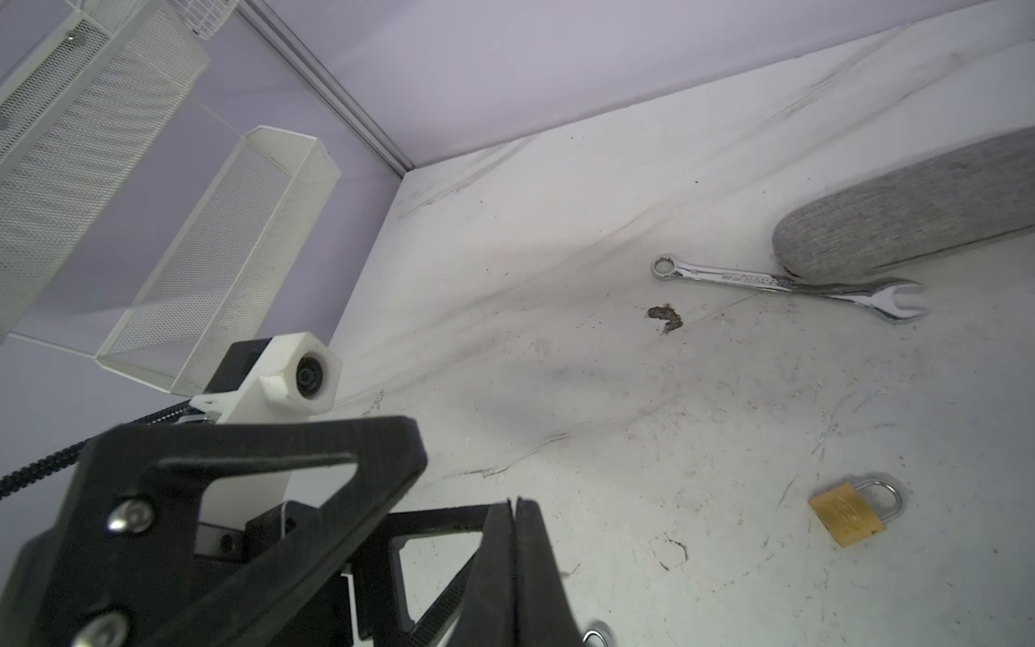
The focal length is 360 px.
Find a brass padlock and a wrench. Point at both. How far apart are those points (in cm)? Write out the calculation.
Brass padlock: pixel (846, 513), depth ≈ 20.7 cm
Wrench: pixel (875, 295), depth ≈ 24.8 cm
Offset across the image ≈ 13.2 cm
Depth offset = 24.8 - 20.7 = 4.1 cm
Total distance = sqrt(offset across the image^2 + depth offset^2) = sqrt(13.2^2 + 4.1^2) = 13.8 cm
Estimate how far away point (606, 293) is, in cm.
36.4
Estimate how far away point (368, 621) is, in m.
0.158
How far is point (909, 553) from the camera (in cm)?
19.7
